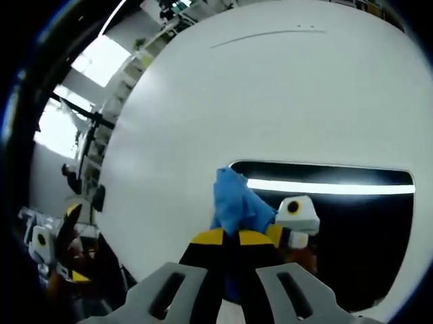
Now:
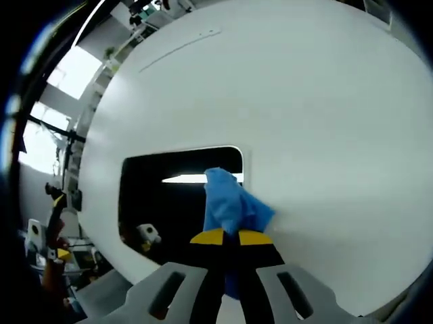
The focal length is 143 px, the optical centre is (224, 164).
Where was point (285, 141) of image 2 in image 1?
out of view
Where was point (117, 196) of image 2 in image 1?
[205, 224]
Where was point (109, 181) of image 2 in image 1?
[177, 193]
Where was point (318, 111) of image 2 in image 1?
out of view
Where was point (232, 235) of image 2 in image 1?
on the gripper
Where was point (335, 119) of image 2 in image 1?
out of view
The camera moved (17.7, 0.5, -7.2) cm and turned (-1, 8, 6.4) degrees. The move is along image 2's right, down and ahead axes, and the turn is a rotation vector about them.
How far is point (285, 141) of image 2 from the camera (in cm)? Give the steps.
Match in image 1: out of view, so can't triangulate
Depth by eye ≈ 13.4 cm
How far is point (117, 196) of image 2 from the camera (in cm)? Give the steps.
Match in image 1: (205, 224)
Lens distortion: too large to triangulate
Depth by eye ≈ 21.9 cm
